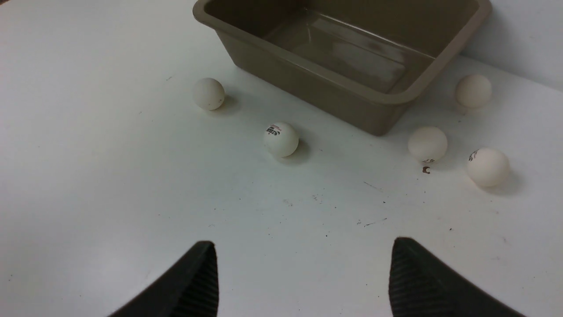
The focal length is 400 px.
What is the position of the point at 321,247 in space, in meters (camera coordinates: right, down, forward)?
(0.031, 0.080, 0.392)

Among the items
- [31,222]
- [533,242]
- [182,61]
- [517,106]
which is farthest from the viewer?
[182,61]

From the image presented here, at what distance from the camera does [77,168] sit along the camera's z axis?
1.542ft

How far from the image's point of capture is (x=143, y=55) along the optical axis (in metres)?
0.59

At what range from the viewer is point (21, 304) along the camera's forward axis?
0.38 metres

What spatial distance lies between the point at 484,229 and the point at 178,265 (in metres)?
0.37

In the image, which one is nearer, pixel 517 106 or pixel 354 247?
pixel 354 247

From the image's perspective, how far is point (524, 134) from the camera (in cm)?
46.1

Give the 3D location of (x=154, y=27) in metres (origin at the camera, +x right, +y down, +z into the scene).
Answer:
(-0.214, -0.219, 0.632)

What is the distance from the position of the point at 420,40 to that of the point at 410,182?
0.23 meters

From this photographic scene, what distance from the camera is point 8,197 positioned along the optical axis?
0.45 m

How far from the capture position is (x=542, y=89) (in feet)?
1.65

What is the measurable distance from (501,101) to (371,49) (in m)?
0.18

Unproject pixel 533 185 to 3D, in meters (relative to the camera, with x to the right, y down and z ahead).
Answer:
(0.255, 0.020, 0.420)

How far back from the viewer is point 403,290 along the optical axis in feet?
0.34

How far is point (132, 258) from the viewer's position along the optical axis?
39.7 cm

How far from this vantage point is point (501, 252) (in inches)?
14.89

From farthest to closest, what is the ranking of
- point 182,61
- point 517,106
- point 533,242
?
point 182,61
point 517,106
point 533,242

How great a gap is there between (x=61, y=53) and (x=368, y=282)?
0.55m

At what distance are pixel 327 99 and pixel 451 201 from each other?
17.5cm

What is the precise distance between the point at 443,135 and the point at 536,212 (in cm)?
11.8

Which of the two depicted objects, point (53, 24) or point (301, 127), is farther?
point (53, 24)

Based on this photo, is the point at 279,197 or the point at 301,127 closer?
the point at 279,197
